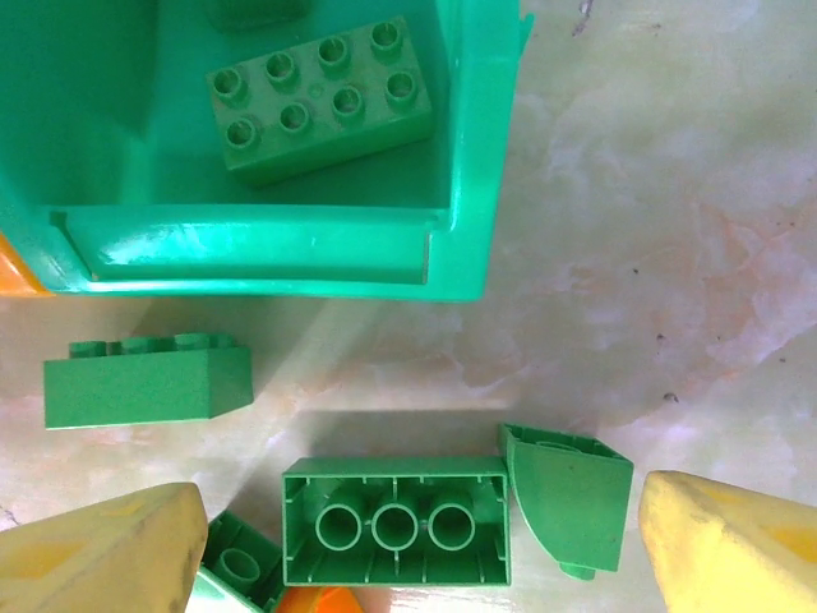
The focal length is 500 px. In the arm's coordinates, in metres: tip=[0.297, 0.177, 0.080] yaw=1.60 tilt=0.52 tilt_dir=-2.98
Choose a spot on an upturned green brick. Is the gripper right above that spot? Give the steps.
Upturned green brick: pixel (396, 521)
Where the gripper would land: (437, 437)
Gap right in the image ≈ -0.012 m
Gap up in the image ≈ -0.022 m
Image right, in the arm's axes = (cos(yaw), sin(yaw)) = (cos(1.60), sin(1.60)) = (-0.029, 1.000)
Image up, in the arm's axes = (-sin(yaw), cos(yaw)) = (-1.000, -0.029)
Move = gap right × image right + gap up × image up = -0.012 × (-0.029, 1.000) + (-0.022) × (-1.000, -0.029) = (0.022, -0.011) m
New position = tip + move = (0.297, 0.177) + (0.022, -0.011) = (0.319, 0.166) m
Length of the move = √(0.022² + (-0.011)²) = 0.025 m
Lined up (within 0.02 m)? 0.025 ≥ 0.02, so no
